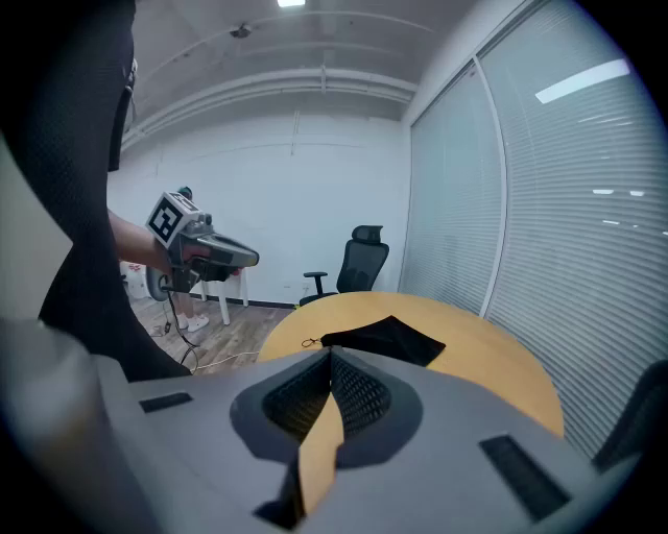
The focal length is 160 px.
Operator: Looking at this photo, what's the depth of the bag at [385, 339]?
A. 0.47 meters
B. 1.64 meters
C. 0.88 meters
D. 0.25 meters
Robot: A
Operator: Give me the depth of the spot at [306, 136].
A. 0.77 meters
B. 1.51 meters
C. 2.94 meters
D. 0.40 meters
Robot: B
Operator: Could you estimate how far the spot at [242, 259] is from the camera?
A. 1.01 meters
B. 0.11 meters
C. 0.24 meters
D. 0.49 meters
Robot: C
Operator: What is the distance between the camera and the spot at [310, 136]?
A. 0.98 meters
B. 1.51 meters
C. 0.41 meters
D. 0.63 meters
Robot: B
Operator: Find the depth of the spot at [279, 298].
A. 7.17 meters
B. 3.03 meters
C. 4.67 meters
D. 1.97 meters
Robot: D
